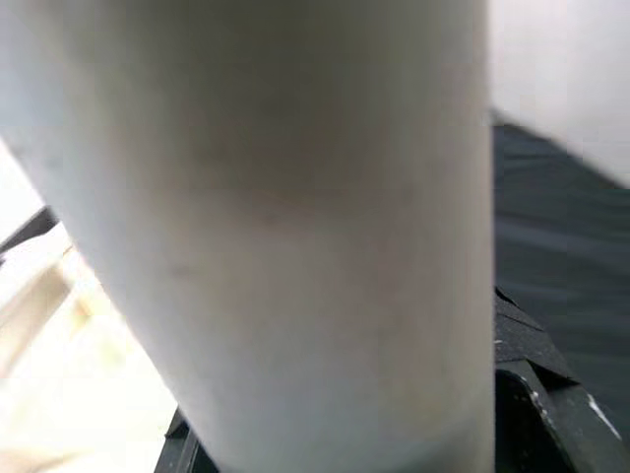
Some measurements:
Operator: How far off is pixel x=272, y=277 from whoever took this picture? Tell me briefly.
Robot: 0.048 meters from the camera.
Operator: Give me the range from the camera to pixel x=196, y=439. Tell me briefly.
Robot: Maybe 0.066 meters.
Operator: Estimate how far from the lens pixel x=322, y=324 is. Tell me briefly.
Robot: Depth: 0.051 meters.
